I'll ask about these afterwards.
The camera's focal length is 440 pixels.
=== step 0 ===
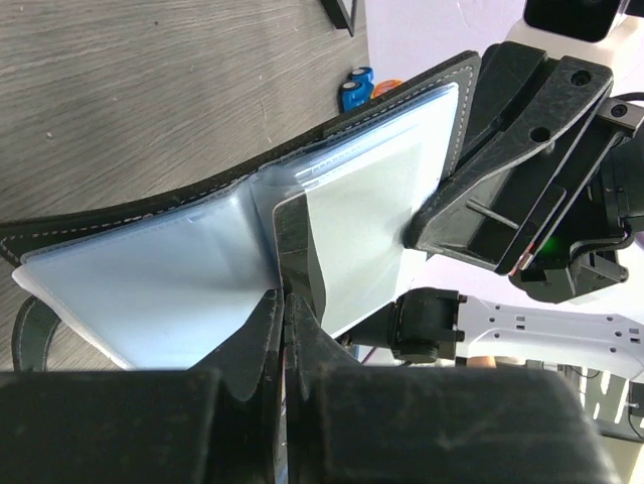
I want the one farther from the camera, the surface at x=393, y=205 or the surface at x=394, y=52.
The surface at x=394, y=52, by depth.
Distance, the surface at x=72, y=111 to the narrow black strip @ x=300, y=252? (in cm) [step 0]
Best guess: 13.7 cm.
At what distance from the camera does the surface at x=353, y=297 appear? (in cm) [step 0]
17.3 cm from the camera.
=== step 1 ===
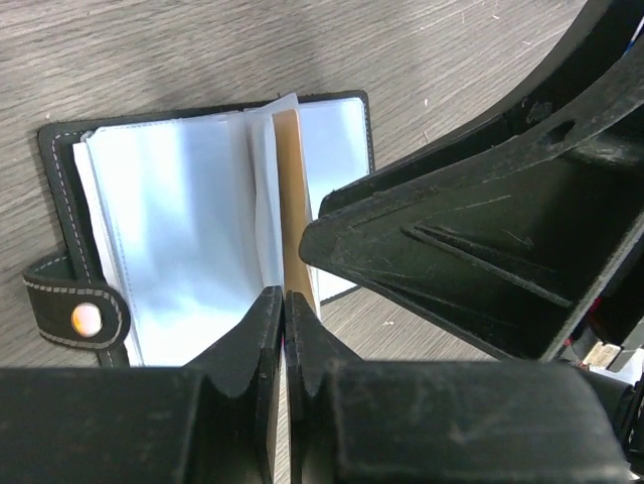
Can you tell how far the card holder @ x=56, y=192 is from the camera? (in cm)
It's about 14.2 cm away.
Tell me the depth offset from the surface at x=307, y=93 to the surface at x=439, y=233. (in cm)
I'd say -7.7 cm.
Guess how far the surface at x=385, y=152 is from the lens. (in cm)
I'd say 25.2 cm.
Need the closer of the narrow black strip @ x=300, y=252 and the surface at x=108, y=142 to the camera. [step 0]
The narrow black strip @ x=300, y=252, by the look of it.
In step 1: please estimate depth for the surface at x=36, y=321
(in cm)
Looks like 14.2 cm.
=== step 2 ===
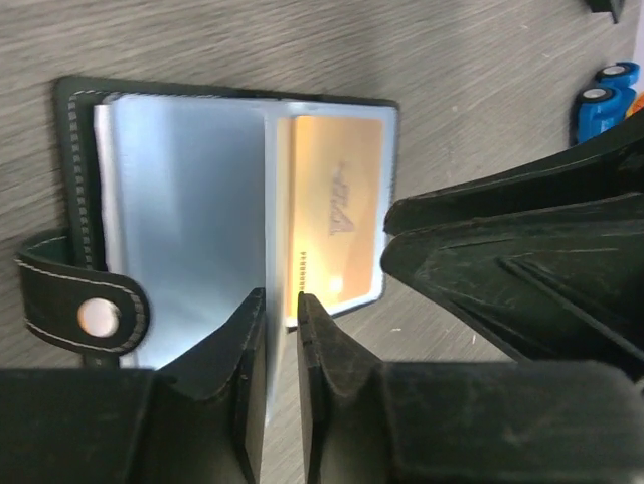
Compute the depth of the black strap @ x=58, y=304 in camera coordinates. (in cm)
Close to 11.4 cm.
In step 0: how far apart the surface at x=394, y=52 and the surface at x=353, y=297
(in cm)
I'd say 61.4 cm.
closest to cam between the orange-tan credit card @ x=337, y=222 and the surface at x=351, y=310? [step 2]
The orange-tan credit card @ x=337, y=222 is nearer the lens.
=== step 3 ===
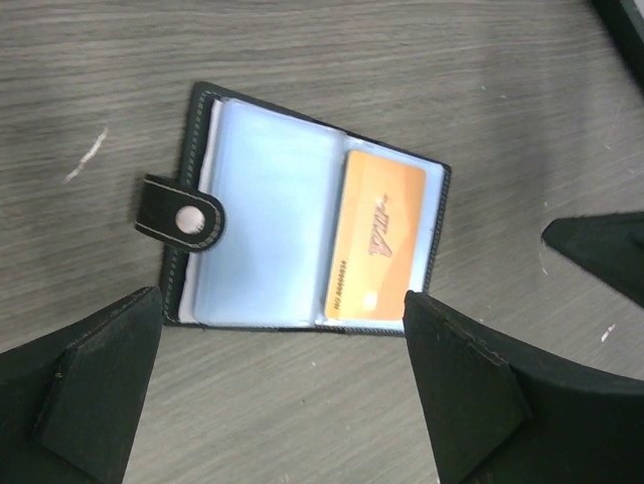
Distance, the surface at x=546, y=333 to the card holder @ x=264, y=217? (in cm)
roughly 27.1 cm
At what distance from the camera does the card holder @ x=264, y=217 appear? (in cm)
Looks like 19.4 cm.
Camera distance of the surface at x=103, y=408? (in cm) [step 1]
Estimated at 3.1 cm.
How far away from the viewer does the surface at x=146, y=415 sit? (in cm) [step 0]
It's 3.1 cm away.
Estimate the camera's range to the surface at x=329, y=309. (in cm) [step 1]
The depth is 24.1 cm.
